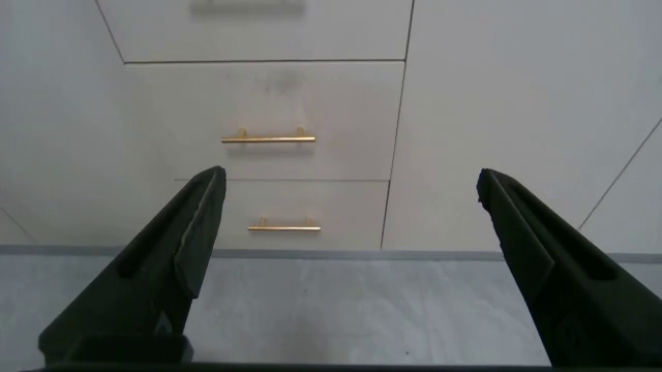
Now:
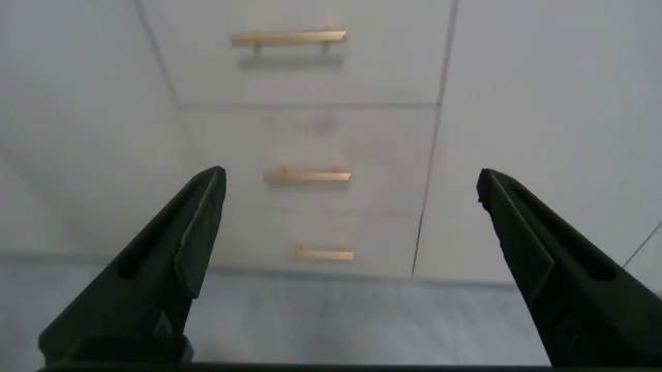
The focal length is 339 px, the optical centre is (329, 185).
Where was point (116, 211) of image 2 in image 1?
[59, 189]
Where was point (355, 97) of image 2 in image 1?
[318, 50]
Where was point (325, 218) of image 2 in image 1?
[290, 189]
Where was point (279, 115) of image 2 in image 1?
[238, 71]
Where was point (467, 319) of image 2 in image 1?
[436, 288]
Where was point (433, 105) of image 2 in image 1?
[400, 62]
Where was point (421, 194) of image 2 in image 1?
[388, 159]
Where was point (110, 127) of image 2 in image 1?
[45, 88]
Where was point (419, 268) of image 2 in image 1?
[388, 240]
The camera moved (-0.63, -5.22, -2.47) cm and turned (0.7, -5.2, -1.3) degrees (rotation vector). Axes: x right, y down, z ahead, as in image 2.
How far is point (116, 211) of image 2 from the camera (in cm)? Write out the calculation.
Same point in image 1: (59, 189)
Lens distortion: small
Without the rotation = (59, 189) rotated by (-0.7, 5.2, 1.3) degrees = (106, 187)
Parallax in y = 187 - 211 = -24 px
Pixels from centre = 187 - 185 = 2 px
Depth = (focal length * move down - pixels from centre * move ahead) / parallax = (339 * (-5.22) - 2 * (-2.47)) / (-24) = (-1769.58 - (-4.94)) / (-24) = -1764.64 / (-24) = 73.5 cm
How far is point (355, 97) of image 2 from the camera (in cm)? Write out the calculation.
Same point in image 1: (318, 50)
Lens distortion: small
Without the rotation = (318, 50) rotated by (-0.7, 5.2, 1.3) degrees = (352, 55)
Parallax in y = 55 - 97 = -42 px
Pixels from centre = 55 - 185 = -130 px
Depth = (focal length * move down - pixels from centre * move ahead) / parallax = (339 * (-5.22) - (-130) * (-2.47)) / (-42) = (-1769.58 - 321.1) / (-42) = -2090.68 / (-42) = 49.8 cm
